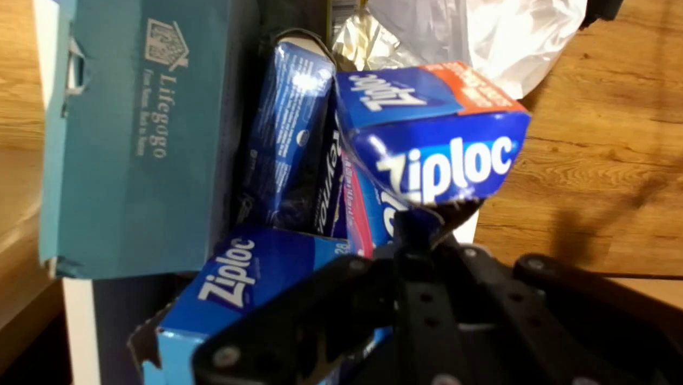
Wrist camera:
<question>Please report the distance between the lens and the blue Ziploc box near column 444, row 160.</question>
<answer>118mm</answer>
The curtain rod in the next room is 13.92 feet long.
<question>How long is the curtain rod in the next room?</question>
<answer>13.92 feet</answer>
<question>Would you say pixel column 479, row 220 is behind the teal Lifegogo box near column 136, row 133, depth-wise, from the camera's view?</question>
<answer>Yes</answer>
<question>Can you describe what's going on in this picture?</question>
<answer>A dark gripper reaches in from the bottom of the view, next to a blue box with a white brand name on it. Around it are more boxes and packages, including a teal one on the left, with some clear plastic and crinkled foil near the top. A wooden surface with visible grain shows at the sides.</answer>
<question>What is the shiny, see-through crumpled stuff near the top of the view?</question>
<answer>Clear plastic wrap or bag</answer>
